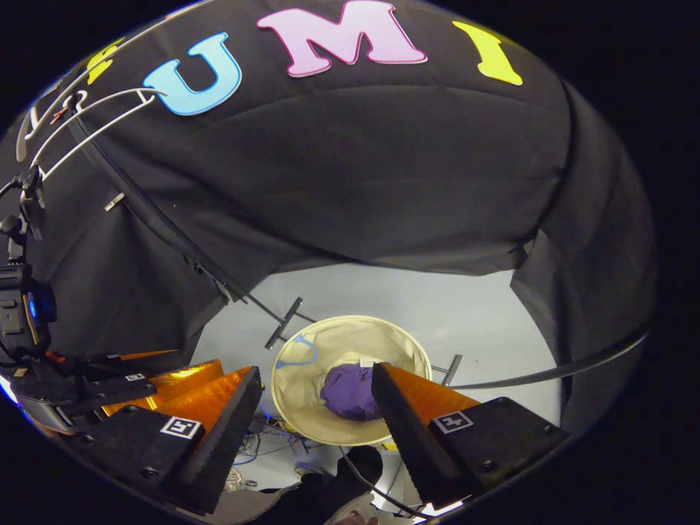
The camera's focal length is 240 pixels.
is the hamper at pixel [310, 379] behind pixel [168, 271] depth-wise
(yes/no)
no

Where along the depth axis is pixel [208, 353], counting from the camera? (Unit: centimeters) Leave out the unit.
102.0

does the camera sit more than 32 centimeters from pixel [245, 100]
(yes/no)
yes

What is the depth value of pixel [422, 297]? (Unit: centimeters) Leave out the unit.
73.9

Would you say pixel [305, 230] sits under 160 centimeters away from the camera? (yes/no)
yes

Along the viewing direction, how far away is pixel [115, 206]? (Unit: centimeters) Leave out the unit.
57.9

